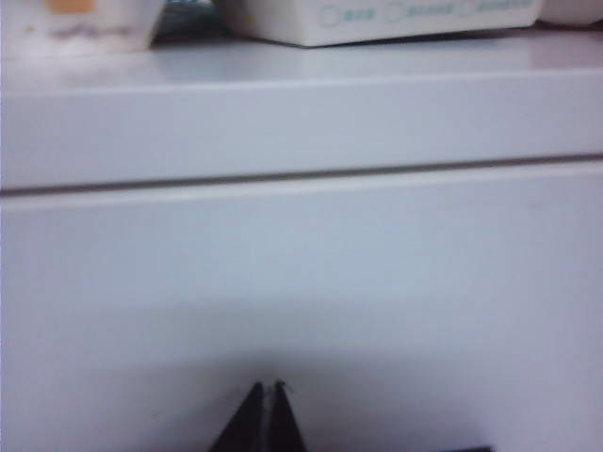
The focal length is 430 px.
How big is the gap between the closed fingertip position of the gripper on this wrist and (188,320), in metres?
0.03

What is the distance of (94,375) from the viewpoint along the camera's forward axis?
103mm

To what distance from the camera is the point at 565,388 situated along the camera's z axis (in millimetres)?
128

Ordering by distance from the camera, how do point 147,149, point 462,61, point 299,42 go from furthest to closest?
point 299,42, point 462,61, point 147,149

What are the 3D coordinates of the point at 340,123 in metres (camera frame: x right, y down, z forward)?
(0.006, -0.022, 0.089)

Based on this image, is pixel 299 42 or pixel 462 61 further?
pixel 299 42

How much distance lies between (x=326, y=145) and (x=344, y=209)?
0.60 inches

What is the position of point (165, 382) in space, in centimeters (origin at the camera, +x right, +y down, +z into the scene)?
(-3.6, 3.8, 10.6)

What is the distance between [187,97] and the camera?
8.3 centimetres

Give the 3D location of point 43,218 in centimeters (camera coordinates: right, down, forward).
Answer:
(-5.5, -0.2, 8.9)

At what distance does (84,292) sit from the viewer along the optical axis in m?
0.10

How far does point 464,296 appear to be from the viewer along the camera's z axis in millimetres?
110

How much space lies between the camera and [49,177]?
0.09 m

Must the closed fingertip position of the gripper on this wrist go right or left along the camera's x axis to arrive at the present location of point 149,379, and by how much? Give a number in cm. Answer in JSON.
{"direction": "left", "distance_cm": 3.0}

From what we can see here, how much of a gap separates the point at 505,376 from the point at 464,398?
13 mm

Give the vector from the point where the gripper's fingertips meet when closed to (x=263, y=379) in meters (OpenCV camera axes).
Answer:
(-0.003, 0.001, 0.015)

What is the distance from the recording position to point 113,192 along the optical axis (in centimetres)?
8.9

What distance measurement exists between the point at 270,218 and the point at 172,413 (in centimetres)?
5.8

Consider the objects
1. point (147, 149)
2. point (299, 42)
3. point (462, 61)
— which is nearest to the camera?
point (147, 149)

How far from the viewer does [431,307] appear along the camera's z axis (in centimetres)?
11.0

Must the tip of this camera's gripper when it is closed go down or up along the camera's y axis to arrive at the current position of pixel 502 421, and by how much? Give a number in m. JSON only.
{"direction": "down", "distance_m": 0.021}

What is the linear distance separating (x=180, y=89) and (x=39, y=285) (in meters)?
0.05

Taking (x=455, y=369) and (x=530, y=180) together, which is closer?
(x=530, y=180)

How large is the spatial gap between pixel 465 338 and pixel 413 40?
0.12m

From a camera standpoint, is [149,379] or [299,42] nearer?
[149,379]

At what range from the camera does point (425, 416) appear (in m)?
0.12

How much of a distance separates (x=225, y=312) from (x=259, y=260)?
1.6 cm
